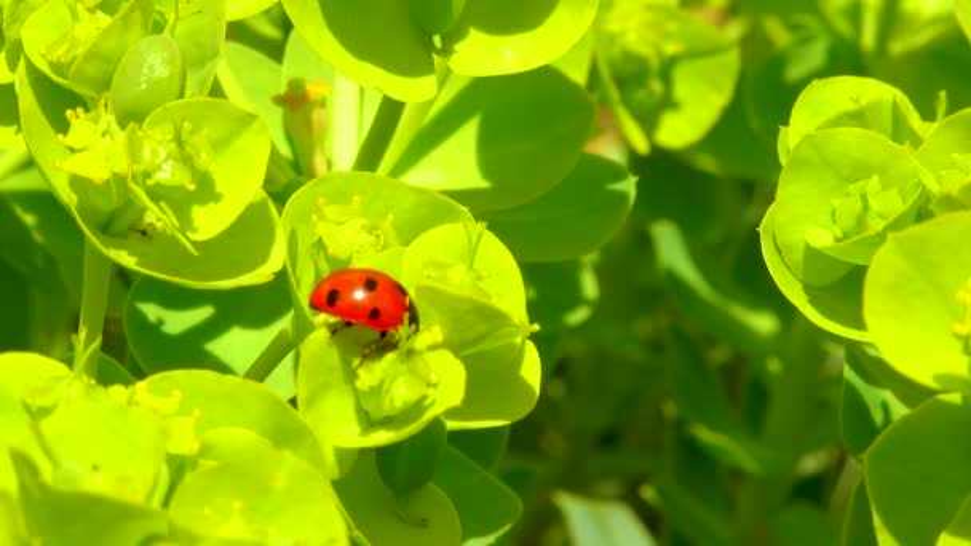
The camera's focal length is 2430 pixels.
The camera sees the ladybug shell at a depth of 14.0 cm.
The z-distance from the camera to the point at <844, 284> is 15.2 cm.
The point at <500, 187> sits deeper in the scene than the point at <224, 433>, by 3.0 cm.
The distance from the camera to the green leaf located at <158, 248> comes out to 14.9 cm.
